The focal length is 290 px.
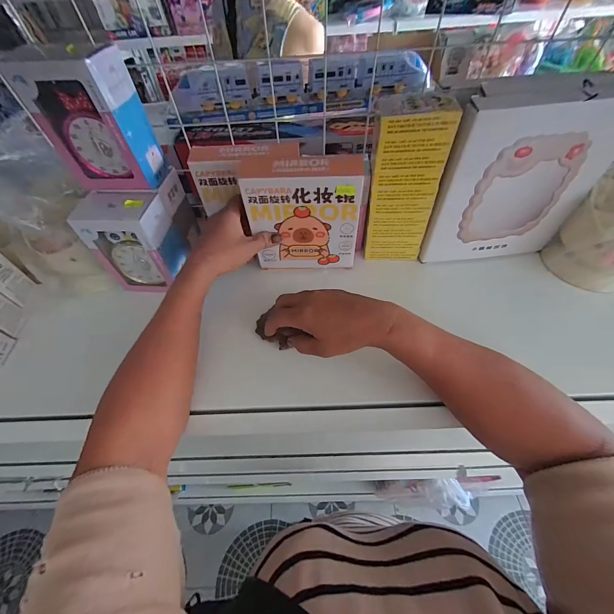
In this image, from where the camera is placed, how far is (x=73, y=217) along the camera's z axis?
1.100 ft

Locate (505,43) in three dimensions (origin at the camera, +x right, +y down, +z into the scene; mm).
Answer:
(941, -1246, 1370)

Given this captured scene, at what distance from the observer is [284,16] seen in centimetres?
75.0

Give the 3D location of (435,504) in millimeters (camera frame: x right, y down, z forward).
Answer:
(442, 676, 1017)

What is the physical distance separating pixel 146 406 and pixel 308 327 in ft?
0.57

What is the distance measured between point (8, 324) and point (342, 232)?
1.497 ft

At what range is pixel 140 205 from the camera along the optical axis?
342 millimetres

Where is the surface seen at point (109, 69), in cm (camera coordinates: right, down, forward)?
(-19.2, -23.2, 28.0)

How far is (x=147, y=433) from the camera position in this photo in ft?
0.90

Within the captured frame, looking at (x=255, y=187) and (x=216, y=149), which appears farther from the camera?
(x=216, y=149)

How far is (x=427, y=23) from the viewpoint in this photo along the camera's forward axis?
120.1cm

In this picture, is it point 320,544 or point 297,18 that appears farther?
point 297,18

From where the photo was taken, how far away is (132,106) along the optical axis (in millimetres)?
314

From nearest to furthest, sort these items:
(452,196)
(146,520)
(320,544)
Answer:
(146,520) < (320,544) < (452,196)

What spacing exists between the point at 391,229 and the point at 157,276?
1.106 ft

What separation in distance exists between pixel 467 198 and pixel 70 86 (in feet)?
1.46

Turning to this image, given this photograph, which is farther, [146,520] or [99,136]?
[99,136]

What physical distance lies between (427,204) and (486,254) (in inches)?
5.46

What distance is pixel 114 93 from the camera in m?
0.29

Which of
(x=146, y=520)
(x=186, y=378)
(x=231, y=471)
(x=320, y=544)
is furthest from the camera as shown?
(x=231, y=471)

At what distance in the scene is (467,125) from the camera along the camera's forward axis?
0.967ft

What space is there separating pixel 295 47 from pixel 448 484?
1424mm

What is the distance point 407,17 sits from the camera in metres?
1.18
